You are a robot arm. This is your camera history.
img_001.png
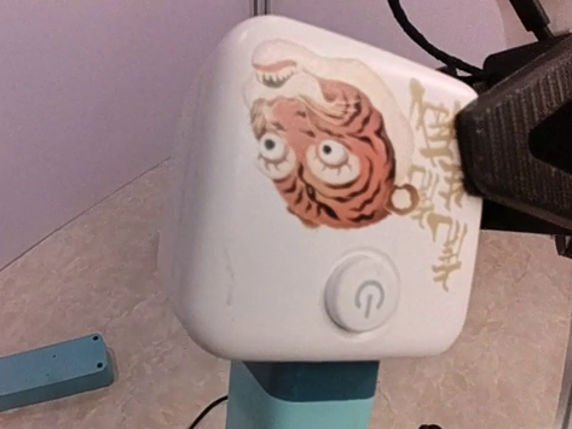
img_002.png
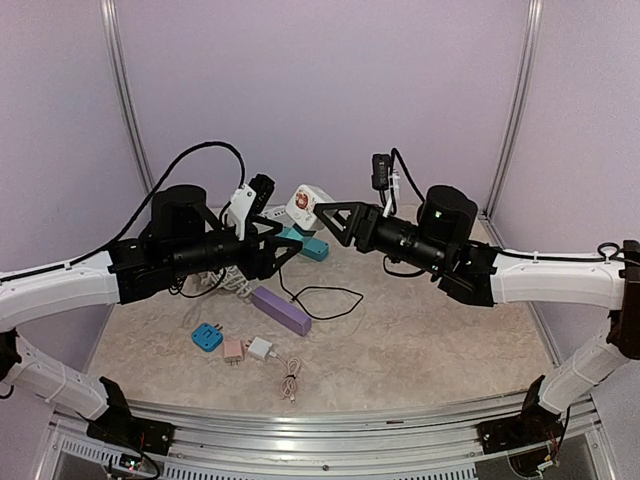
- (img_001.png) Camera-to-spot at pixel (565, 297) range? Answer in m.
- 0.504 m
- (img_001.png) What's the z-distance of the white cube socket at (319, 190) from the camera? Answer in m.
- 0.065 m
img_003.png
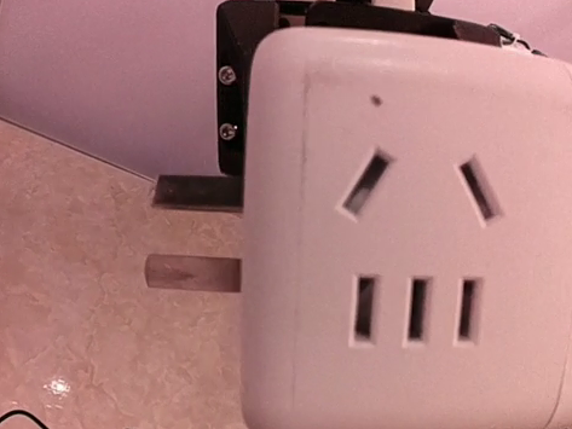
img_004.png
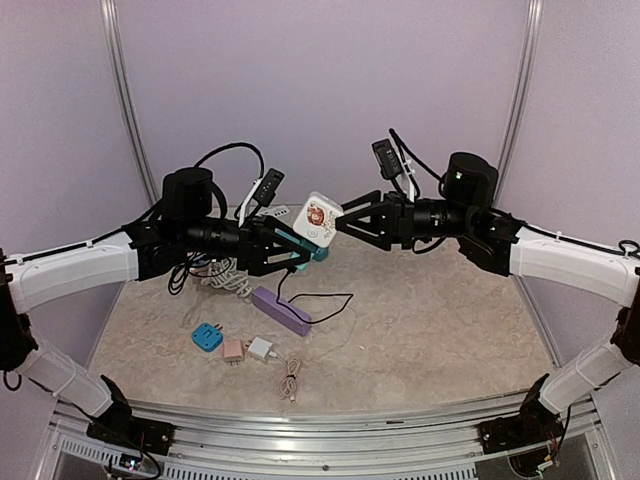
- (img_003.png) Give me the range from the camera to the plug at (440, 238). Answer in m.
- 0.046 m
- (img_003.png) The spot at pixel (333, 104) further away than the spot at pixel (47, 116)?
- no
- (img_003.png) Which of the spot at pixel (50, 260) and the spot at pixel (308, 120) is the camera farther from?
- the spot at pixel (50, 260)
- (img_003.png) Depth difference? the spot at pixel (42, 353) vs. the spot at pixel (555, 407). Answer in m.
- 0.321 m
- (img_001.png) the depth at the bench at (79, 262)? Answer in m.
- 0.535 m
